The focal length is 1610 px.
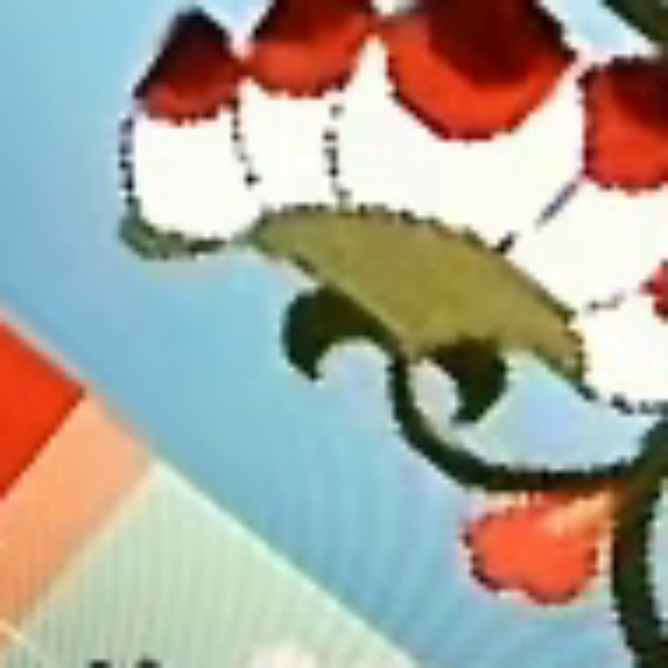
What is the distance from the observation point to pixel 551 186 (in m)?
0.301

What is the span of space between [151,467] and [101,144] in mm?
66

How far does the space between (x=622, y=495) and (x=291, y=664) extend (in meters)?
0.075

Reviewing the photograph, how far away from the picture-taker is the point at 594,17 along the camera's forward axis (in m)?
0.292

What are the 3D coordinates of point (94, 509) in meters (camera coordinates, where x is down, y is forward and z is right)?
(0.036, 0.328, -0.049)

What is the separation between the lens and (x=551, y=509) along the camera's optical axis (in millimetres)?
319

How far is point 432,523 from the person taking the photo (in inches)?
12.67

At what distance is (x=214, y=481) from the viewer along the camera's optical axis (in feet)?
1.063

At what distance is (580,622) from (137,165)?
124mm

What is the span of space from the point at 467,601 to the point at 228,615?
48mm

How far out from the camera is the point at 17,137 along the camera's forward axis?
0.308 meters

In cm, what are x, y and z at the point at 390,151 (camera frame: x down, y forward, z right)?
(-3.3, 30.2, 1.0)

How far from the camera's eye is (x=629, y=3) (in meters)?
0.291

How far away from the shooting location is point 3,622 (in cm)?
33.7

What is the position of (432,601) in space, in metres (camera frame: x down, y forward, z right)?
(0.054, 0.327, 0.020)

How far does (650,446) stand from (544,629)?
0.043 m

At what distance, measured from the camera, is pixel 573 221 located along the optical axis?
11.90 inches
